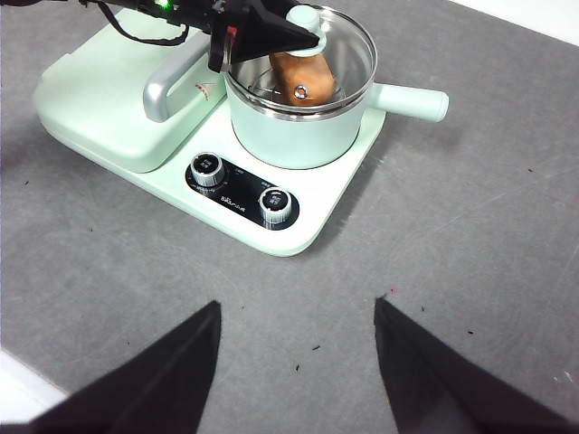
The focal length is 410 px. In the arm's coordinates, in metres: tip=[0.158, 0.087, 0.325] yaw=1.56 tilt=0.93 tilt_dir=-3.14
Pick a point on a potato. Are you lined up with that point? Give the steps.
Potato: at (300, 78)
Going straight down, the gripper lands at: (298, 423)
Gap right in the image ~ 0.001 m
Gap up in the image ~ 0.298 m
Image right, in the arm's axes = (cos(yaw), sin(yaw)) = (cos(1.56), sin(1.56)) = (0.011, 1.000)
Image up, in the arm's axes = (-sin(yaw), cos(yaw)) = (-1.000, 0.011)
Move = gap right * image right + gap up * image up = 0.001 * (0.011, 1.000) + 0.298 * (-1.000, 0.011) = (-0.298, 0.004) m
New position = tip + move = (0.158, 0.087) + (-0.298, 0.004) = (-0.140, 0.091) m
Distance to move = sqrt((-0.298)**2 + 0.004**2) = 0.298 m
Lined up (within 0.02 m)? 0.298 >= 0.02, so no
